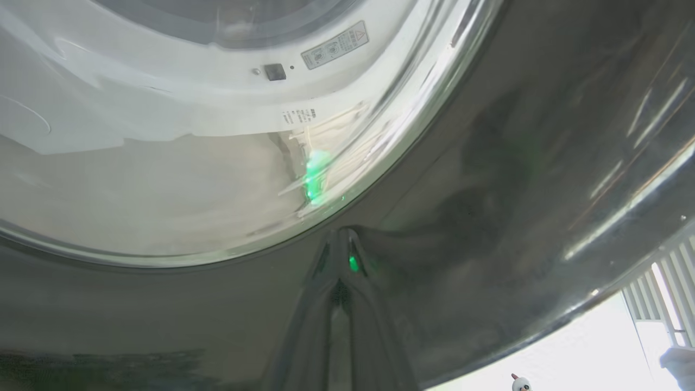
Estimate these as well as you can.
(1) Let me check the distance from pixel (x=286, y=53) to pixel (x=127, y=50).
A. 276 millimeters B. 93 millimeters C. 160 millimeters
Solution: C. 160 millimeters
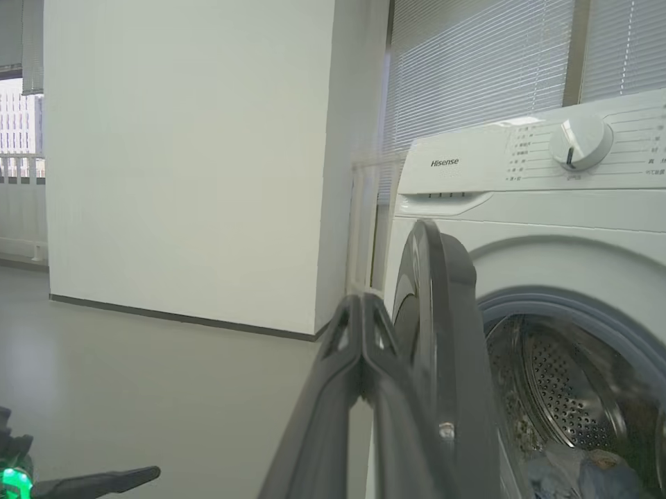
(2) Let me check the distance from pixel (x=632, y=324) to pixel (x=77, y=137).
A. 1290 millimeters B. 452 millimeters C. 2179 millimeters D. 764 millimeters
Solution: C. 2179 millimeters
